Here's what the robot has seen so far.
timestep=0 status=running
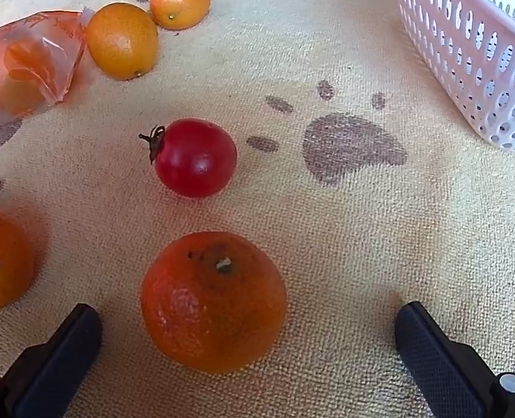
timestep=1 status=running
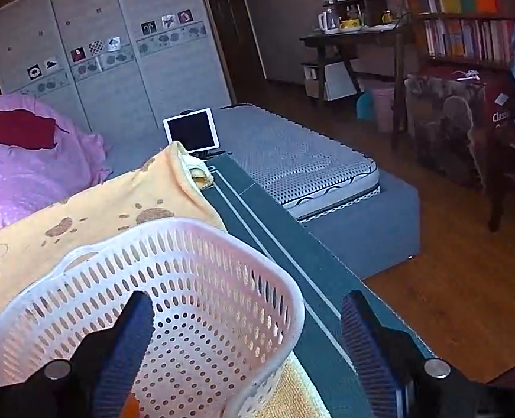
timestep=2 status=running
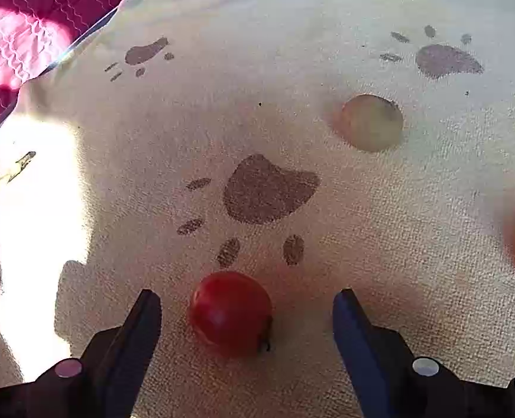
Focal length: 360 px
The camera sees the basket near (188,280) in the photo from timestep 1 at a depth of 25.7 centimetres.
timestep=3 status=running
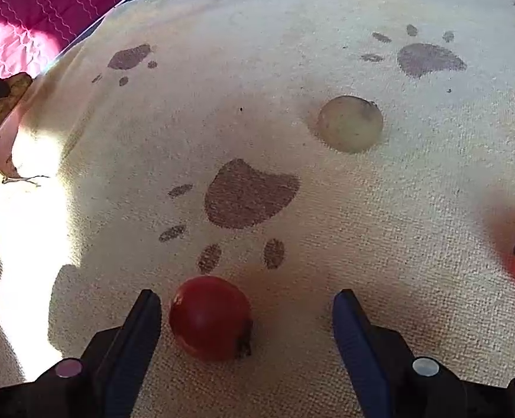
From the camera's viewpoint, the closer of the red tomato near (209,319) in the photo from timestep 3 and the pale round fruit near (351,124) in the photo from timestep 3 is the red tomato.
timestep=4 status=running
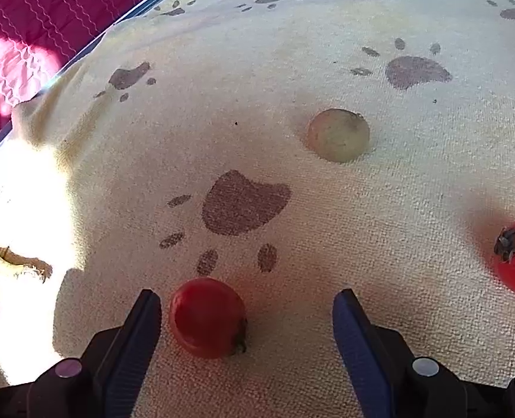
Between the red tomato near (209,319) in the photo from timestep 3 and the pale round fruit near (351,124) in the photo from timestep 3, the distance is 10.0 centimetres.
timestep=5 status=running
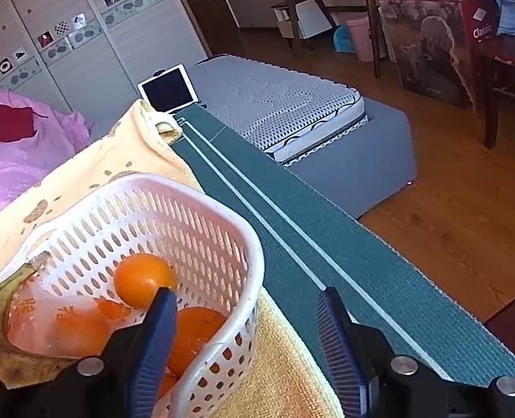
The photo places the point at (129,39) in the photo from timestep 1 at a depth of 324.8 centimetres.
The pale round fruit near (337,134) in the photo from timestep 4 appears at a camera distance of 16.4 centimetres.
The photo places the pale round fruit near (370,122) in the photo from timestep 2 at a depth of 15.1 centimetres.
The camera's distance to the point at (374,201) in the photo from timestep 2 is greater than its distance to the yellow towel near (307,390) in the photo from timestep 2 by 3.9 centimetres.
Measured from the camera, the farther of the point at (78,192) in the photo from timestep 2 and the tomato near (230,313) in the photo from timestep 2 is the point at (78,192) in the photo from timestep 2.
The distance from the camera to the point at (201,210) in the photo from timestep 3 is 16.7 centimetres.
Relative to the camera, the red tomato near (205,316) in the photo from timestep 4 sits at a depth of 12.1 centimetres.
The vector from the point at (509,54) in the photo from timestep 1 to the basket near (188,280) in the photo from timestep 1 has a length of 190.7 centimetres.
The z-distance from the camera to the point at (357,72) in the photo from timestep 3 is 20.1 centimetres.
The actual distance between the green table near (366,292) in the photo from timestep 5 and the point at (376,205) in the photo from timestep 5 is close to 111.9 centimetres.
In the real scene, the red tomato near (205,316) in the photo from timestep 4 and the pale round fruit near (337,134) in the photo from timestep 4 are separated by 10.0 centimetres, point to point.
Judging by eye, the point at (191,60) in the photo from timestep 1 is 351.2 centimetres from the camera.
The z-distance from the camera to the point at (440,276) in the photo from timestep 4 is 12.9 centimetres.
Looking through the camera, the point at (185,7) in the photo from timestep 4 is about 39.2 centimetres away.
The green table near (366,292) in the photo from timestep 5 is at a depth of 19.1 centimetres.
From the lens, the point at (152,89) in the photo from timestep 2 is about 24.0 centimetres away.
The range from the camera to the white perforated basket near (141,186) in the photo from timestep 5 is 21.5 centimetres.
